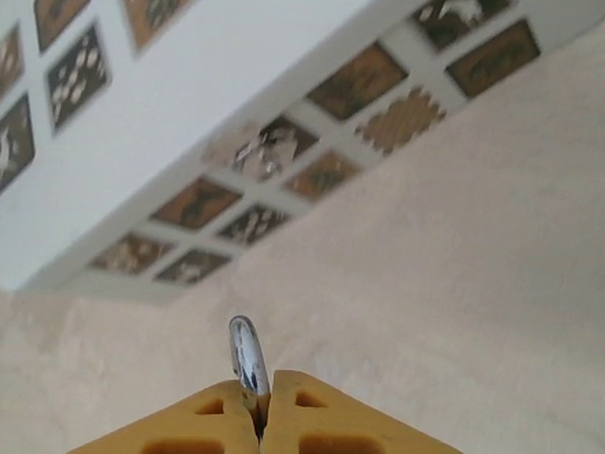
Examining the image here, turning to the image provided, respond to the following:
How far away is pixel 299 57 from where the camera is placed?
0.487 ft

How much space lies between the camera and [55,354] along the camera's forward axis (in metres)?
0.316

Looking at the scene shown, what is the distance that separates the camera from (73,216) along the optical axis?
0.627 ft

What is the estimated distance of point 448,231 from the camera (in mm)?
203

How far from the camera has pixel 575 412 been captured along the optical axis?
17.1 cm

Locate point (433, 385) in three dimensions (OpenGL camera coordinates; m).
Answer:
(0.045, -0.055, -0.195)

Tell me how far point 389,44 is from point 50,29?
6.19 inches

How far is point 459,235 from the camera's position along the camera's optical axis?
200mm

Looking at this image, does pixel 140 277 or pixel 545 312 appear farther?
pixel 140 277

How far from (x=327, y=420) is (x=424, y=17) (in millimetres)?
122

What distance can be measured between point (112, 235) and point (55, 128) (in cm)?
5.4

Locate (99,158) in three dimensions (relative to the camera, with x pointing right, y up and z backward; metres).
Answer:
(-0.073, 0.025, -0.189)

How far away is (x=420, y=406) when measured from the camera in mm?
196

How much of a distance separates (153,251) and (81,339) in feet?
0.404

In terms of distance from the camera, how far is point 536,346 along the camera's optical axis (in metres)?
0.180

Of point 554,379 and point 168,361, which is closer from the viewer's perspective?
point 554,379

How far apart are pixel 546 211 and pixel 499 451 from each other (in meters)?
0.079

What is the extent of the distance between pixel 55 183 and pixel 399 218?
0.134 m

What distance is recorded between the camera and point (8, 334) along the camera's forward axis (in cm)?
34.7

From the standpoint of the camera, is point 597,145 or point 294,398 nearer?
point 294,398

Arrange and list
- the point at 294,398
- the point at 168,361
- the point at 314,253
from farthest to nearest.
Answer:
the point at 168,361
the point at 314,253
the point at 294,398

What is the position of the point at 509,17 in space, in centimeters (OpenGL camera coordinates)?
(6.4, 6.5, -17.0)

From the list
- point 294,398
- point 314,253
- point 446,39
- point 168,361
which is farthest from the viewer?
point 168,361
